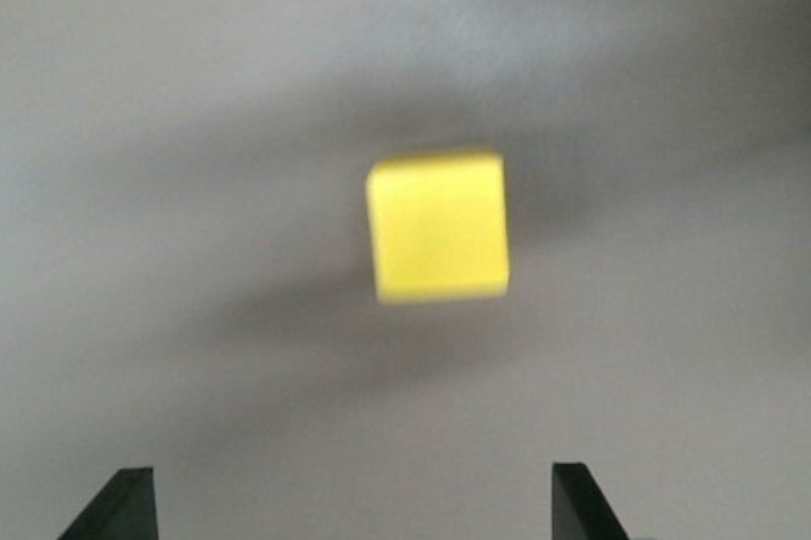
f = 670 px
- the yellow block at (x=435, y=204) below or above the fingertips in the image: above
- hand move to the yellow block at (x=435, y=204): right: 25 millimeters / up: 60 millimeters / forward: 94 millimeters
